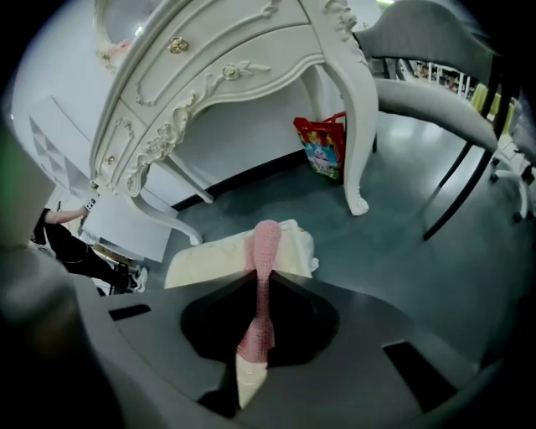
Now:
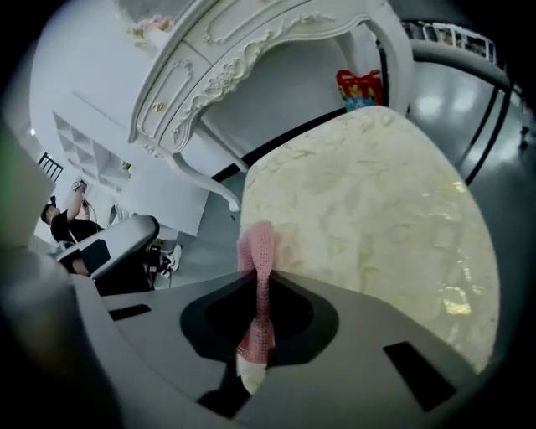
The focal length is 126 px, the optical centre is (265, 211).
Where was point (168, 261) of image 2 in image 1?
[135, 285]
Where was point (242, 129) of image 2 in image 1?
[206, 163]
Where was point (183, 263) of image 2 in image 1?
[149, 287]
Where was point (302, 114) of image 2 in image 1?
[265, 153]
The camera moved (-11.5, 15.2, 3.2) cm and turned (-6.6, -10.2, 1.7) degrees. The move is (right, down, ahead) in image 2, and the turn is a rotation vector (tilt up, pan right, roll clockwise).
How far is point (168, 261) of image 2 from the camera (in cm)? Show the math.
Match in image 1: (135, 285)
Lens distortion: too large to triangulate
Depth by eye ≈ 111.9 cm
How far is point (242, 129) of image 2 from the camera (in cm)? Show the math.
Match in image 1: (206, 163)
Lens distortion: too large to triangulate
Depth by eye ≈ 77.4 cm
